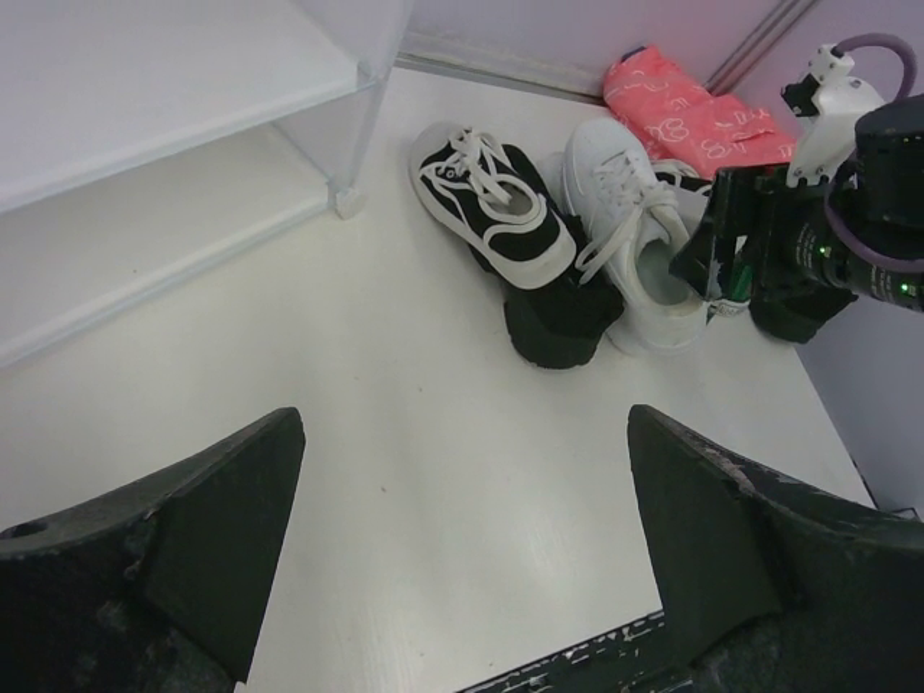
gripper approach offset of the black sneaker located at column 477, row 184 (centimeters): 39.1
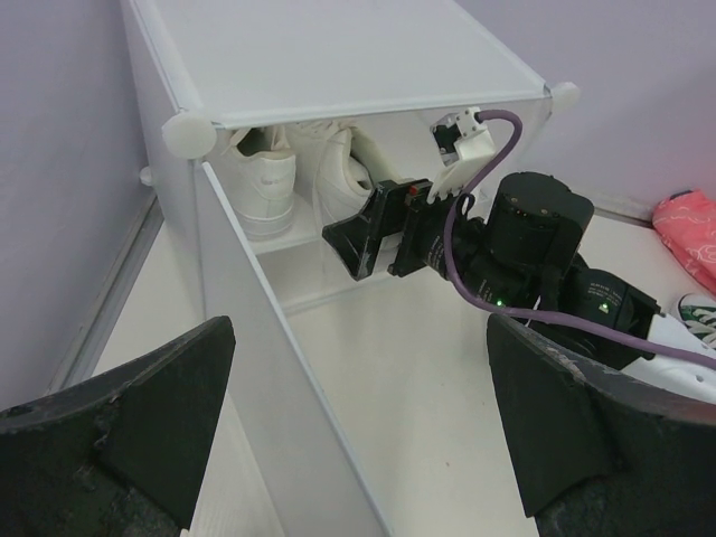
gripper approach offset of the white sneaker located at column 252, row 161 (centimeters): 25.6
